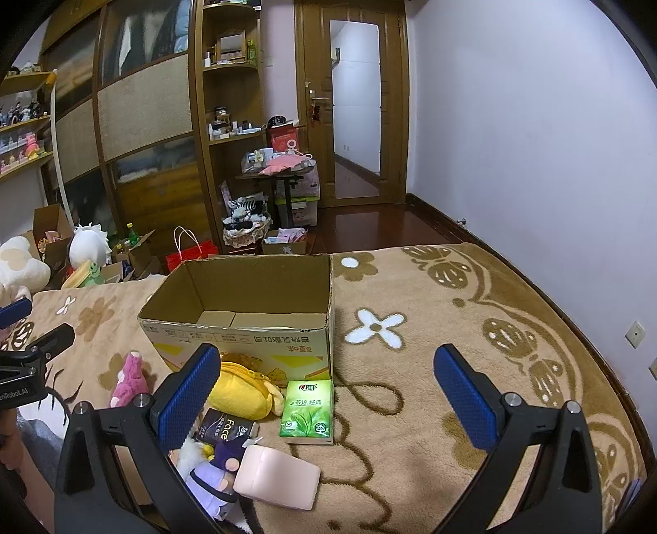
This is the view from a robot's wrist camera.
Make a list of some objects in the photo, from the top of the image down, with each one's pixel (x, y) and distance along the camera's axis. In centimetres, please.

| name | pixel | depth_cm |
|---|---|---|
| plastic storage bin | [308, 185] | 154.9 |
| plastic storage bin | [304, 209] | 164.2 |
| cardboard box | [299, 247] | 135.3 |
| red paper bag | [201, 250] | 96.0 |
| cardboard box | [140, 256] | 103.0 |
| cardboard box | [272, 316] | 40.4 |
| pink plush toy | [132, 382] | 24.0 |
| yellow plush toy | [239, 391] | 23.5 |
| green tissue pack | [307, 415] | 23.5 |

